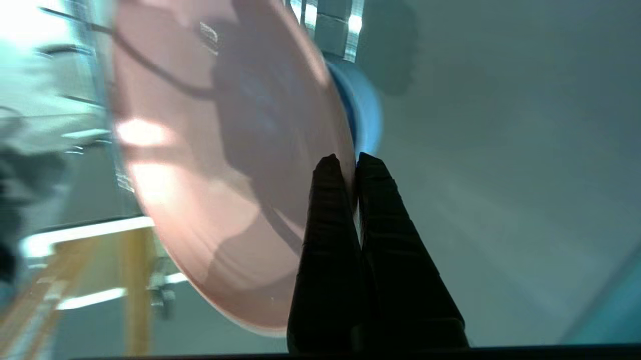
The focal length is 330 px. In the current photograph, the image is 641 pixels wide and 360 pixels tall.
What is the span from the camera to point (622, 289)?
206 mm

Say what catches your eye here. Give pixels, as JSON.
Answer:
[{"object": "salmon-pink plate", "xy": [215, 165]}]

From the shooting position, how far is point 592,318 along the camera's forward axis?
22.3cm

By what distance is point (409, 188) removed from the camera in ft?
1.265

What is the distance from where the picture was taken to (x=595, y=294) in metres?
0.220
